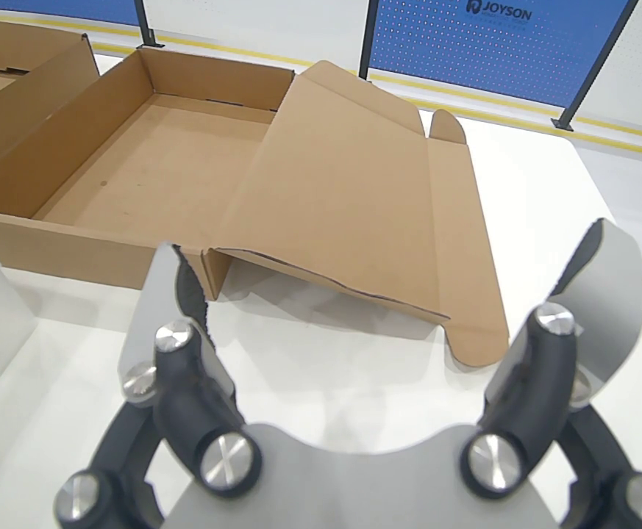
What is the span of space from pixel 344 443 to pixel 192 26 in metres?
2.784

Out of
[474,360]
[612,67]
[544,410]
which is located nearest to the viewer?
[544,410]

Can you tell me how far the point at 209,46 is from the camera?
2350 millimetres

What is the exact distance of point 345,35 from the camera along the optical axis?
6.926ft

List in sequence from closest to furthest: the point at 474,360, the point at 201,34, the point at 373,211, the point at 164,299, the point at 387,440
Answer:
the point at 164,299, the point at 387,440, the point at 474,360, the point at 373,211, the point at 201,34

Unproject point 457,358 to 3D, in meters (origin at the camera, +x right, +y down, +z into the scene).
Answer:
(0.112, 0.077, 0.284)

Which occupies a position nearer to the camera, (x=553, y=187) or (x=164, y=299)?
(x=164, y=299)

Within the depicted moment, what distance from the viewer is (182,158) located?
1.412 feet

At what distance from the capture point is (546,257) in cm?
37.0

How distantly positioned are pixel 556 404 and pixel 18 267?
0.409 metres

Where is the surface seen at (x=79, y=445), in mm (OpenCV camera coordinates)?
(-158, 119, 254)

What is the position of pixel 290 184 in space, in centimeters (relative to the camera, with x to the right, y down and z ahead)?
(-2.8, -7.5, 32.9)

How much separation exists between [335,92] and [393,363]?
35.7cm

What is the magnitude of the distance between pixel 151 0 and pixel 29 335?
2.717 meters

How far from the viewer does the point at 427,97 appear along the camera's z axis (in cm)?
218.3

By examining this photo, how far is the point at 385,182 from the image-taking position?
1.254 ft

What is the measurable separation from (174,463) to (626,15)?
2.768 meters

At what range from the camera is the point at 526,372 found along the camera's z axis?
0.236 ft

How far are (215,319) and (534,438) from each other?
0.280m

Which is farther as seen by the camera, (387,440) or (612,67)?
(612,67)

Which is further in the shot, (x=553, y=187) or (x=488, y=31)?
(x=488, y=31)

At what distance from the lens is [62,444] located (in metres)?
0.254

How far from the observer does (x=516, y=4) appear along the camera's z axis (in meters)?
1.728
